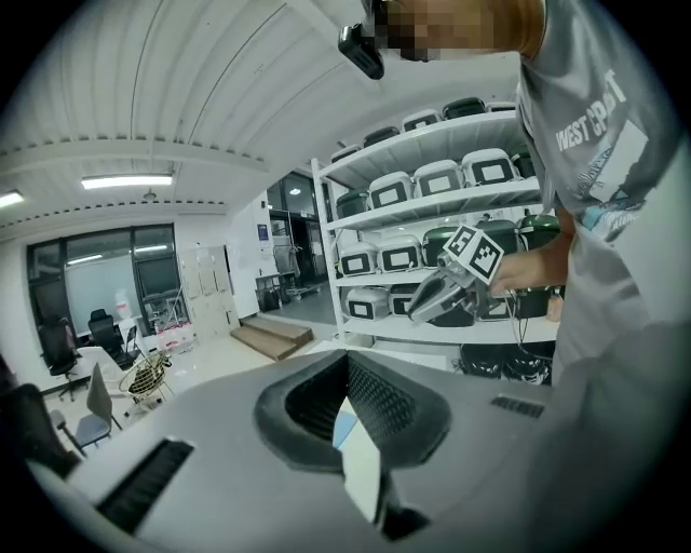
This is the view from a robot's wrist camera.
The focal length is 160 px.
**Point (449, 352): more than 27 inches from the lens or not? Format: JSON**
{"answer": true}

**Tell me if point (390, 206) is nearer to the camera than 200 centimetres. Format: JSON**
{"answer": true}

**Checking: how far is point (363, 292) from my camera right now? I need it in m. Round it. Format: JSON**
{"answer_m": 1.24}

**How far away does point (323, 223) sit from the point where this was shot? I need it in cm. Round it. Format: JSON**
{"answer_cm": 114}

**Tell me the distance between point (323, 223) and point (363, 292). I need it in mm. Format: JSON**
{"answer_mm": 599}

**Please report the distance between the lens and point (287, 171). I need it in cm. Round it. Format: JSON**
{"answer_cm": 216}

